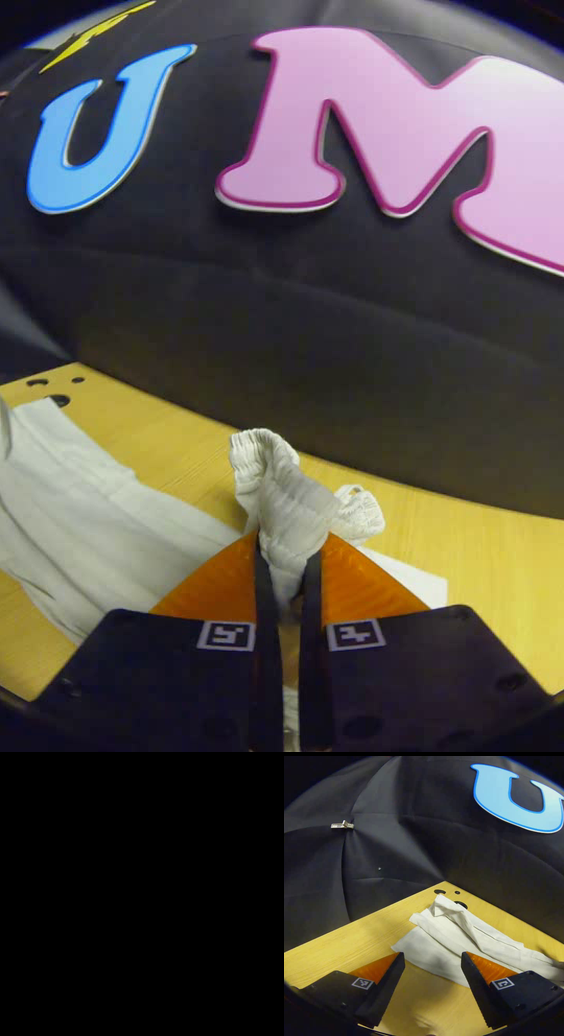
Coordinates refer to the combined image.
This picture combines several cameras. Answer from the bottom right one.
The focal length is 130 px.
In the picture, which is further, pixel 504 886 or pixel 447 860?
pixel 447 860

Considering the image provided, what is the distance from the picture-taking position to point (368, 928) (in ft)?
0.829

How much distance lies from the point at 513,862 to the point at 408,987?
43.0 cm

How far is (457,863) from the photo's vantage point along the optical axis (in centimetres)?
42.3

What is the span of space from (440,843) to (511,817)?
0.265 metres

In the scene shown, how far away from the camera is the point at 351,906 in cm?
53.0

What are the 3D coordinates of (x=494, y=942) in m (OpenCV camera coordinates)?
(0.170, 0.128, 0.249)

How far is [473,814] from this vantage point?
0.898ft

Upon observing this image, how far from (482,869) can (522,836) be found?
192mm

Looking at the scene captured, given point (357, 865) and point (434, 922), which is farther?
point (357, 865)

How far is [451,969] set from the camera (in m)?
0.189

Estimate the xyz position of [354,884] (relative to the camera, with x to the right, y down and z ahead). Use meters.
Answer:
(-0.316, -0.061, 0.494)

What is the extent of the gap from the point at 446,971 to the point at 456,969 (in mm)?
20

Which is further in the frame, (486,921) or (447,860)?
(447,860)

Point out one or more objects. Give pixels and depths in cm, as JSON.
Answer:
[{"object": "wooden table", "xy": [348, 943], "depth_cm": 20.5}]

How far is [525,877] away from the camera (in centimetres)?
28.3

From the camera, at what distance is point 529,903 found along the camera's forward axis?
312 millimetres

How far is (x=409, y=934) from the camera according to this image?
0.840ft
